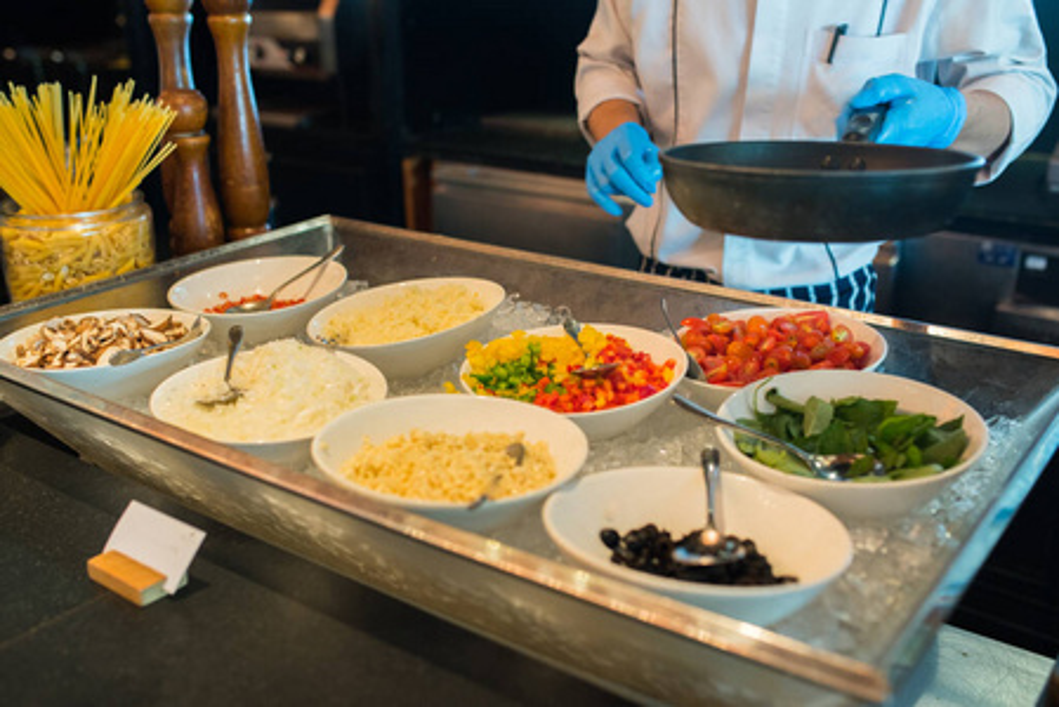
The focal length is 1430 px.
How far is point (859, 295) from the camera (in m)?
1.71
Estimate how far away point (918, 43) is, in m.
1.58
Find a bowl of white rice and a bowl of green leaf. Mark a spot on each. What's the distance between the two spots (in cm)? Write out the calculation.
Bowl of white rice: at (451, 456), depth ≈ 112.0 cm
Bowl of green leaf: at (857, 427), depth ≈ 117.5 cm
Difference in the image plane ≈ 33.0 cm
Depth difference = 117.5 - 112.0 = 5.5 cm
Total distance = sqrt(difference in the image plane^2 + depth difference^2) = sqrt(33.0^2 + 5.5^2) = 33.5 cm
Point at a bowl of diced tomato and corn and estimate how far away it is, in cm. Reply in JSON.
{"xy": [571, 390], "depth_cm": 124.0}
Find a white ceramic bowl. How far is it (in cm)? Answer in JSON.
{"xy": [682, 514], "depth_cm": 107.2}
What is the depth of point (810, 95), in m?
1.61
